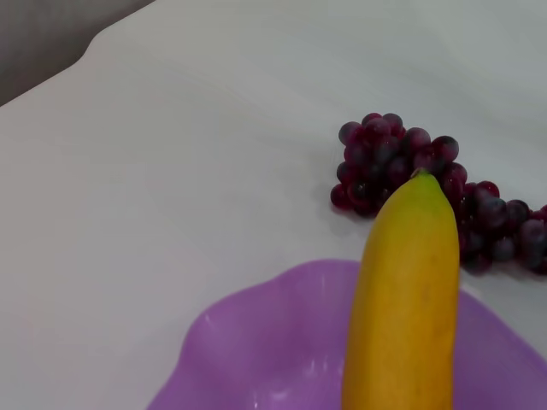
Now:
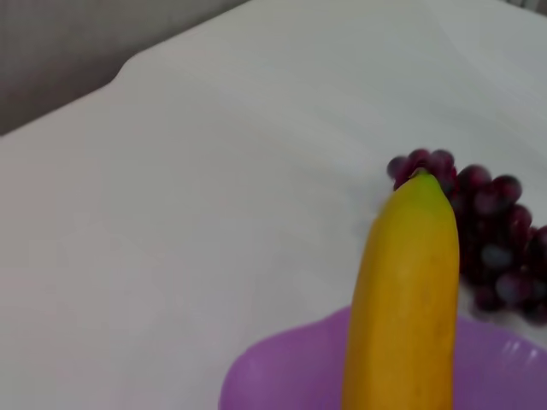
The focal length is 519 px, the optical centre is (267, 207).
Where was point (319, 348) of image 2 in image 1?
[269, 305]
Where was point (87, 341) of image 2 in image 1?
[66, 311]
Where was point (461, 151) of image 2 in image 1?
[414, 112]
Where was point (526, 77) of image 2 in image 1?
[481, 34]
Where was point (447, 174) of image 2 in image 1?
[392, 138]
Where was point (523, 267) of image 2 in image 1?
[463, 222]
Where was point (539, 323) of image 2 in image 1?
[479, 272]
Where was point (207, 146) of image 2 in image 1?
[172, 120]
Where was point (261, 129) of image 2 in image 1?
[224, 101]
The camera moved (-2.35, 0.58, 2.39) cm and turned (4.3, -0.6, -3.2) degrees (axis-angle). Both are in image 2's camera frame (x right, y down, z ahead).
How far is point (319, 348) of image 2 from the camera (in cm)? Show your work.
In image 1: (269, 305)
Lens distortion: small
With the camera's turn undone = (269, 305) rotated by (-4.3, 0.6, 3.2) degrees = (268, 346)
Parallax in x = 268 - 319 = -51 px
Pixels from centre = 268 - 267 = 1 px
Depth = (focal length * move right - pixels from centre * move ahead) / parallax = (519 * (-2.35) - 1 * 2.39) / (-51) = (-1219.65 - 2.39) / (-51) = -1222.04 / (-51) = 24.0 cm
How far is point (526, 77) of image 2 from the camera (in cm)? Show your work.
In image 1: (481, 34)
Lens distortion: small
With the camera's turn undone = (481, 34) rotated by (-4.3, 0.6, 3.2) degrees = (491, 88)
Parallax in x = 491 - 526 = -35 px
Pixels from centre = 491 - 267 = 224 px
Depth = (focal length * move right - pixels from centre * move ahead) / parallax = (519 * (-2.35) - 224 * 2.39) / (-35) = (-1219.65 - 535.36) / (-35) = -1755.01 / (-35) = 50.1 cm
